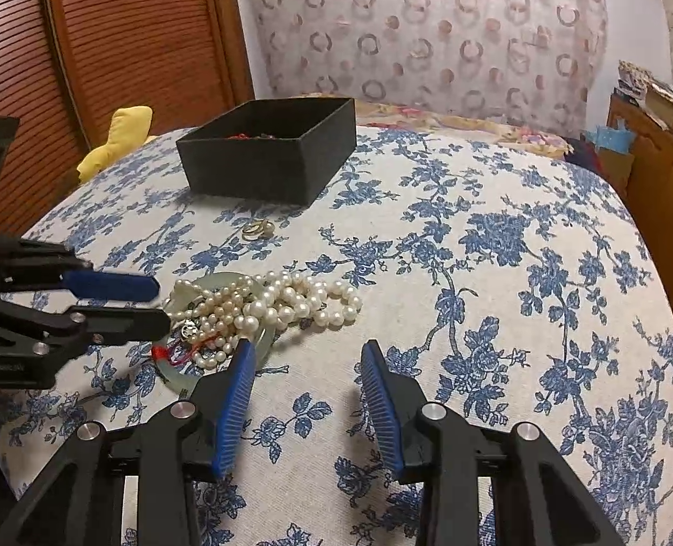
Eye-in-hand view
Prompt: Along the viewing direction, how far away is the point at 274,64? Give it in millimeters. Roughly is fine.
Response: Estimated at 1953 mm.

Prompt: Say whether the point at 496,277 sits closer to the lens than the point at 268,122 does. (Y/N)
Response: Y

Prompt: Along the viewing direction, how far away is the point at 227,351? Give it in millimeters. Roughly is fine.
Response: About 154 mm from the camera.

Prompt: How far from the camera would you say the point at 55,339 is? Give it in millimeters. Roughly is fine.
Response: It's roughly 92 mm from the lens.

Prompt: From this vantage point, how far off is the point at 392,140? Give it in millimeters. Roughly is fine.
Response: 344 mm, roughly.

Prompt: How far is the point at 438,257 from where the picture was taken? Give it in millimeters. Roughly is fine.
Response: I'd say 197 mm.

